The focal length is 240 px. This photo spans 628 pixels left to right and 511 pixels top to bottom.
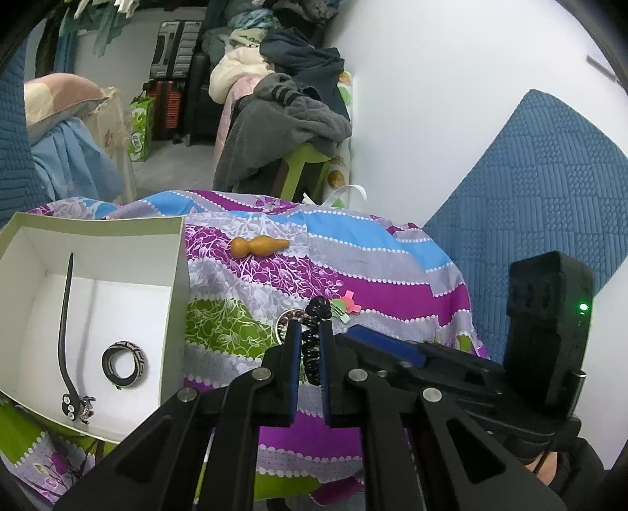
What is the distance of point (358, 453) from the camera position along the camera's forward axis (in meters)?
0.193

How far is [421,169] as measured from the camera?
57.0 cm

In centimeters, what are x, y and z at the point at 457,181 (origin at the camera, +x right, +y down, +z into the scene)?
(34.8, -19.4, 46.5)

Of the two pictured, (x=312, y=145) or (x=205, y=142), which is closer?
(x=312, y=145)

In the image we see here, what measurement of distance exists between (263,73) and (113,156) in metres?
0.669

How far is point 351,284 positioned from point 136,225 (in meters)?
0.292

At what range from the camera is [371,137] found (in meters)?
0.763

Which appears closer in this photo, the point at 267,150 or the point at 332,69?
the point at 267,150

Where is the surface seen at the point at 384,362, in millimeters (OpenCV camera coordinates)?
(40, 53, 118)

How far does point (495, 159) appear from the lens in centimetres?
33.3

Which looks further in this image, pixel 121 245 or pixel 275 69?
pixel 275 69

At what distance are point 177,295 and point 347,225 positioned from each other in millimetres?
314

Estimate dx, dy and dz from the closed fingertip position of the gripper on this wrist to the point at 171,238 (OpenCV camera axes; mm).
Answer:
(-123, -58, 62)

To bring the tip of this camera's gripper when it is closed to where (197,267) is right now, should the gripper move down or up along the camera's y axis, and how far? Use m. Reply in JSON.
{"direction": "up", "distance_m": 0.031}

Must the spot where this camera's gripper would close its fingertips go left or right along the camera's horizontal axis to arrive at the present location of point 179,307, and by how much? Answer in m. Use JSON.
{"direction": "left", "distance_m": 0.106}

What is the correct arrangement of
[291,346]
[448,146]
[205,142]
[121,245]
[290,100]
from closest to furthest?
[291,346] < [121,245] < [448,146] < [290,100] < [205,142]

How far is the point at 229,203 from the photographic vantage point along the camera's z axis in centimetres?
45.4

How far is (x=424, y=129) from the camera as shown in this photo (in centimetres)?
53.8

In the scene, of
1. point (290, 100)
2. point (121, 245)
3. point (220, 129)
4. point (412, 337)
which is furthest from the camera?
point (220, 129)

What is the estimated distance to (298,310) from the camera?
29.4cm

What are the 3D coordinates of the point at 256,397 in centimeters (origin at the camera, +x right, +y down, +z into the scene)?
(-1.7, 4.4, 7.0)

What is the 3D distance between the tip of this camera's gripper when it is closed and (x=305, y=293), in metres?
0.182

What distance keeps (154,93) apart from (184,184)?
2.347ft

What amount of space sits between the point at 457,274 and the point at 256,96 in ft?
2.515

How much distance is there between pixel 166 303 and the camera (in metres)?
0.237

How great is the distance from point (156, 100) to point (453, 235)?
1654mm

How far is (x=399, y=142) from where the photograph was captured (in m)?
0.640
